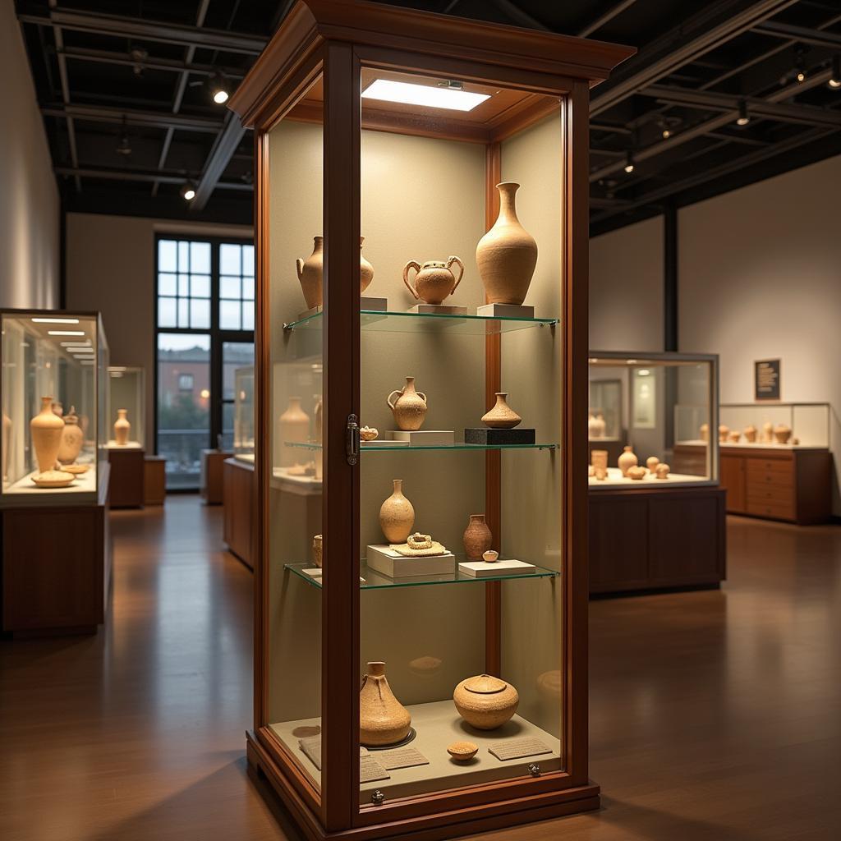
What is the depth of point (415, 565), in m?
2.959
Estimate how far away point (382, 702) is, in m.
3.047
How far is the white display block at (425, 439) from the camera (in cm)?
303.3
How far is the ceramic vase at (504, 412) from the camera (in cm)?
315.6
